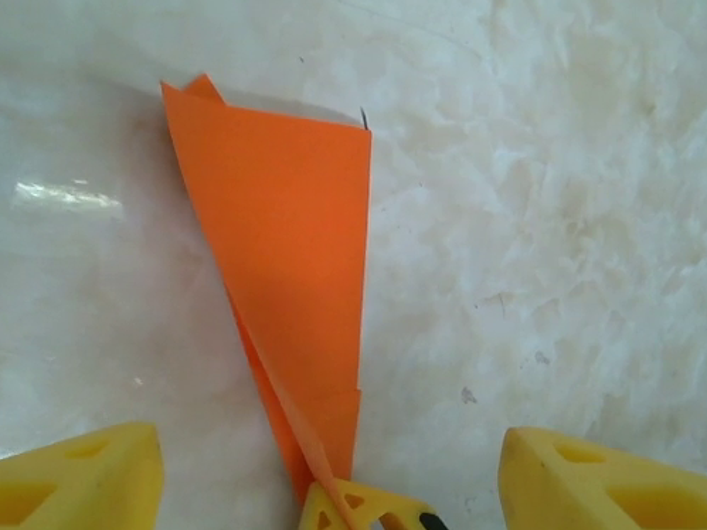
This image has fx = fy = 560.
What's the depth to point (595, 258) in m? approx. 0.303 metres
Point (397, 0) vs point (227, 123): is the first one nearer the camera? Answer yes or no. no
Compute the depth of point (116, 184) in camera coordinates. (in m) approx. 0.154 metres
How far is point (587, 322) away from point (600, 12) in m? approx. 0.158 metres
